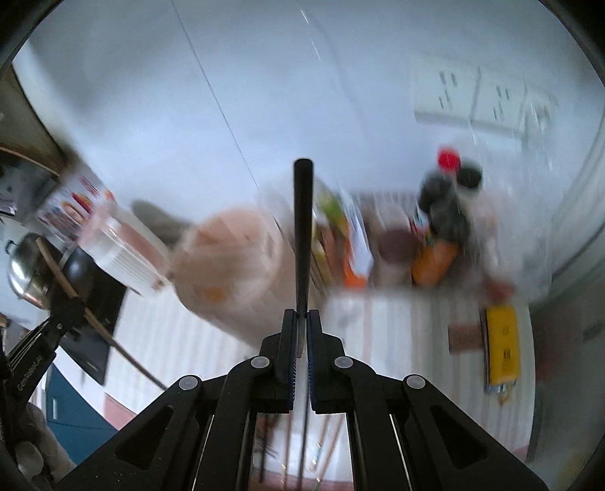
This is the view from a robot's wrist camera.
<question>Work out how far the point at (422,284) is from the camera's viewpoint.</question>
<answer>The camera is 35.8 cm from the point at (422,284).</answer>
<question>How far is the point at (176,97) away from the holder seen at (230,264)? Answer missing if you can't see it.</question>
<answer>Straight line: 27.3 cm.</answer>
